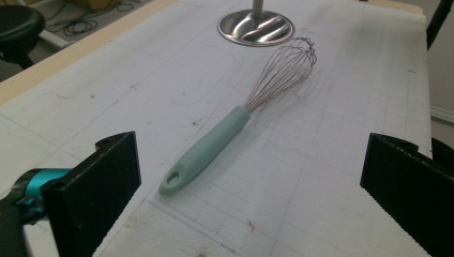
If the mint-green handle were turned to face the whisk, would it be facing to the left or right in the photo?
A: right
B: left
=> A
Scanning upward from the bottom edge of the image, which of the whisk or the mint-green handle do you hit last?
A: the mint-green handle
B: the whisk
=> B
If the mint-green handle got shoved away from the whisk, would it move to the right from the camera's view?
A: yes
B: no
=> B
